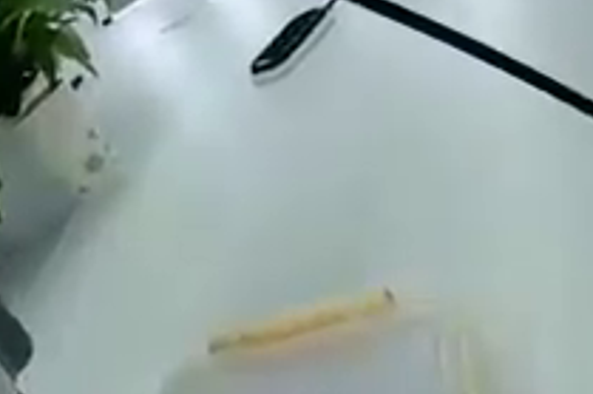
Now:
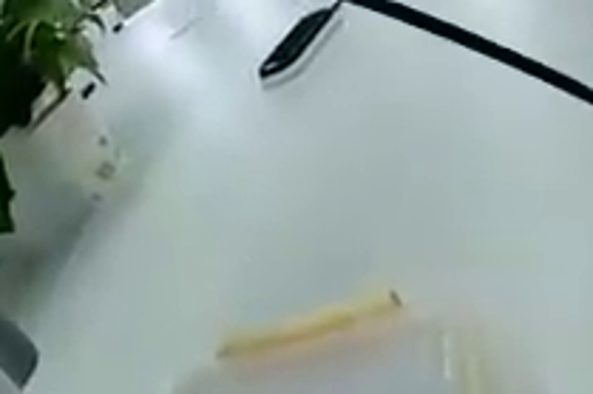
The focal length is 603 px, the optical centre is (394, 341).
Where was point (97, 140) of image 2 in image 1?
[86, 132]
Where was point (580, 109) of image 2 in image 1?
[569, 114]
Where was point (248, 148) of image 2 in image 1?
[238, 145]
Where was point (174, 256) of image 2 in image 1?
[162, 251]
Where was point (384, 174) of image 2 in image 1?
[375, 173]
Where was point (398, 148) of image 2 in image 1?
[390, 149]
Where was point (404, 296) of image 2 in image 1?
[397, 294]
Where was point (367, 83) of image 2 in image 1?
[360, 82]
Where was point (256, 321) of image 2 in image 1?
[245, 317]
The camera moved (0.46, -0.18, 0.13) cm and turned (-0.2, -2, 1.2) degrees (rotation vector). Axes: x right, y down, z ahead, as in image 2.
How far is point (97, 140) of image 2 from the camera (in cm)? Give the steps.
In image 1: (86, 132)
Lens distortion: too large to triangulate
Depth ≈ 49.0 cm
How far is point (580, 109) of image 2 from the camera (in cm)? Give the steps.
In image 1: (569, 114)
Lens distortion: too large to triangulate
Depth ≈ 30.0 cm
